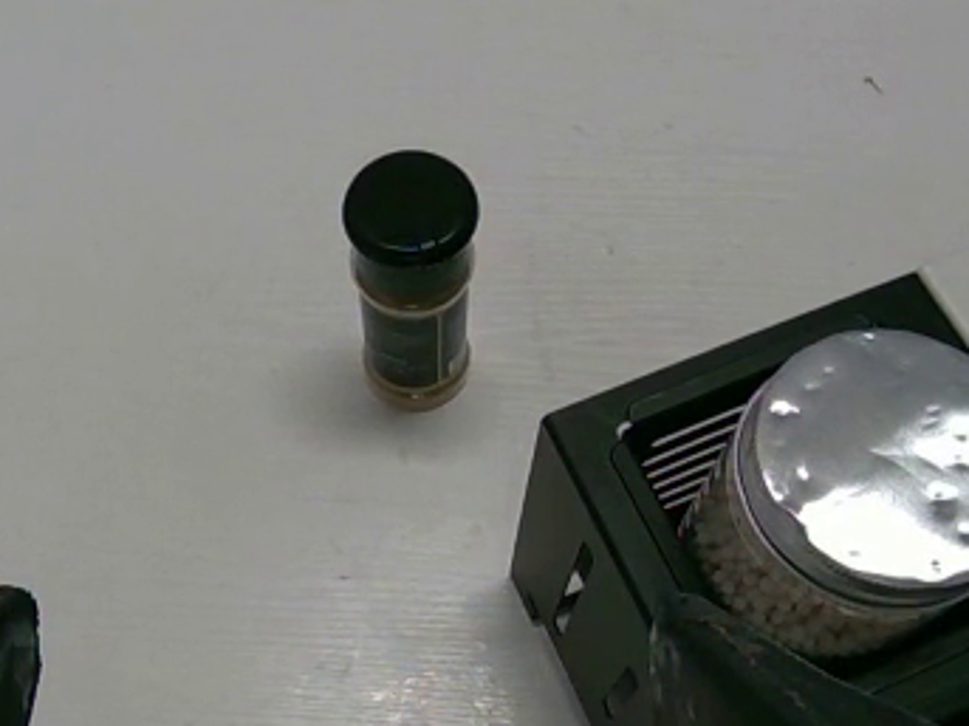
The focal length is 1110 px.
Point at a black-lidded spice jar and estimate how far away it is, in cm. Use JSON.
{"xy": [413, 204], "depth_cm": 33.1}
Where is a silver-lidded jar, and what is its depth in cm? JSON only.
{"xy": [871, 492], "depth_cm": 21.6}
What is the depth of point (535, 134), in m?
0.47
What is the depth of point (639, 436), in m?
0.28
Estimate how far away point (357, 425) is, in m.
0.42
